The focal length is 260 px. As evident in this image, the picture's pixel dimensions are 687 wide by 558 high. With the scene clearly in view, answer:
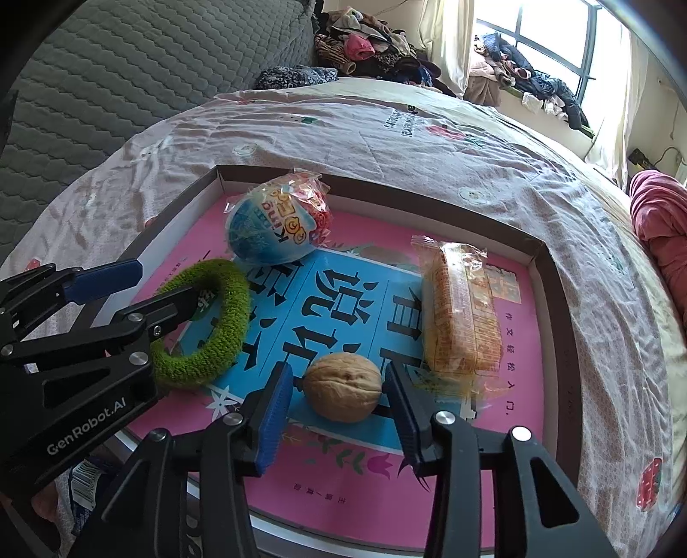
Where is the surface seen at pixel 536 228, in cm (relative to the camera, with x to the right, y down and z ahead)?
(20.8, -7.7, 21.8)

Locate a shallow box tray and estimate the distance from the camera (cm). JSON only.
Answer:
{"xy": [554, 283], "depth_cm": 15.0}

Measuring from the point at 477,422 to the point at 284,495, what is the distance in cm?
10.5

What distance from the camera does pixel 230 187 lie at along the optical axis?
0.219 meters

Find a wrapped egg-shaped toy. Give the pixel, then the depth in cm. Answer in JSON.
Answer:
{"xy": [279, 231], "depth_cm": 14.2}

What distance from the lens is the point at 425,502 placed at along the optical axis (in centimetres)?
9.4

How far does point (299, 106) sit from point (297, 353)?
510 millimetres

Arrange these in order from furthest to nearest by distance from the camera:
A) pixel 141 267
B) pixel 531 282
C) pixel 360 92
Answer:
pixel 360 92, pixel 531 282, pixel 141 267

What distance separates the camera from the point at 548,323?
14.5 centimetres

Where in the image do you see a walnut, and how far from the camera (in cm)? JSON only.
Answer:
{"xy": [345, 386], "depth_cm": 10.2}

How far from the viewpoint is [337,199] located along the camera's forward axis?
0.673 ft

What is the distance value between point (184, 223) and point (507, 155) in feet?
1.702

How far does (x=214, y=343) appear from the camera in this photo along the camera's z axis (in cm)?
11.9

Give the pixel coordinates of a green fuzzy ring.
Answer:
(206, 327)

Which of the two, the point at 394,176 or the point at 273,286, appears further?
the point at 394,176

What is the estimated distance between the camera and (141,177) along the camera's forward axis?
25.8 centimetres

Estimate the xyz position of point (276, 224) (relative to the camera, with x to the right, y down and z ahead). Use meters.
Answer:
(-0.036, -0.042, 0.140)

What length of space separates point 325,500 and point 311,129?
0.406 metres

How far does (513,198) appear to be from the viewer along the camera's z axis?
24.0cm

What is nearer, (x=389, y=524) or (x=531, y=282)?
(x=389, y=524)

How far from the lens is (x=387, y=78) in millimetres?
1080

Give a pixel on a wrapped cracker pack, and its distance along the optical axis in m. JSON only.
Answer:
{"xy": [459, 318], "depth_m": 0.123}
